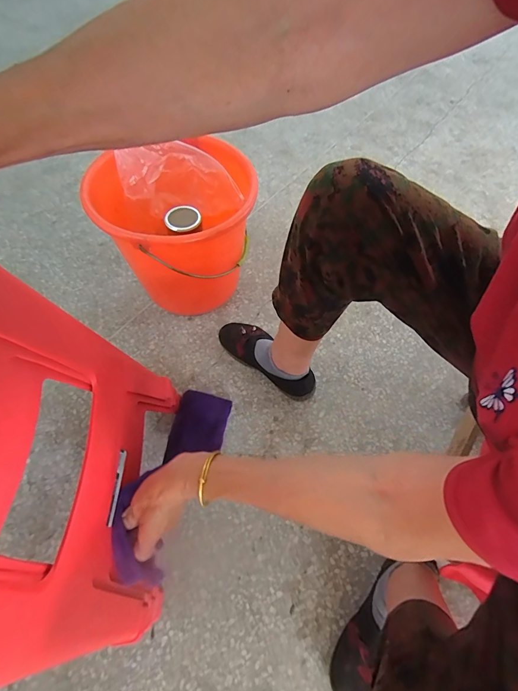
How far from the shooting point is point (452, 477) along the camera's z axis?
218mm

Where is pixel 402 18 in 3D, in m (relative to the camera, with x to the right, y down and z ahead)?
(0.066, -0.150, 0.152)

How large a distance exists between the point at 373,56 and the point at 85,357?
34.7 centimetres

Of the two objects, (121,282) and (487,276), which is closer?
(487,276)

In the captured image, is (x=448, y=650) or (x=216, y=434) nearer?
(x=448, y=650)

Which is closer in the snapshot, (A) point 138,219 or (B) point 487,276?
(B) point 487,276

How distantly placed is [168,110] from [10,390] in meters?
0.214

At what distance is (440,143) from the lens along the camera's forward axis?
44.46 inches

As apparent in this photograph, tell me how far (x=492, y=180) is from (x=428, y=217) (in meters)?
0.976

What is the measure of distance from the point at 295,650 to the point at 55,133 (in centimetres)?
70.2

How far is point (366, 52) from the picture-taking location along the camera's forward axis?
16.5cm

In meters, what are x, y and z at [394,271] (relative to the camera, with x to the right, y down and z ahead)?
(0.145, -0.080, 0.361)

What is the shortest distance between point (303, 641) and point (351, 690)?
8.2cm

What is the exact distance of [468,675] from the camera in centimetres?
25.3

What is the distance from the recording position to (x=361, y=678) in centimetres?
49.1

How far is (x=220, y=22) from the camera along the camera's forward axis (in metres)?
0.157

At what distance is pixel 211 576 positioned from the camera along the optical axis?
0.575 metres

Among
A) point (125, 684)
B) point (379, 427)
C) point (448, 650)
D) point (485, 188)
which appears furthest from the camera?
point (485, 188)

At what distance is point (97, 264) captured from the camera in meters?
0.866

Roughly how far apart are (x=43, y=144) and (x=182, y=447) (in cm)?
55.7

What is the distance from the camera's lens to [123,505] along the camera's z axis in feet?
1.336

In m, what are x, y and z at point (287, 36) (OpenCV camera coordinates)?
(0.014, -0.153, 0.163)

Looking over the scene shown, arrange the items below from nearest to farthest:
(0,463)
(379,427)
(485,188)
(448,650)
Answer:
(0,463)
(448,650)
(379,427)
(485,188)
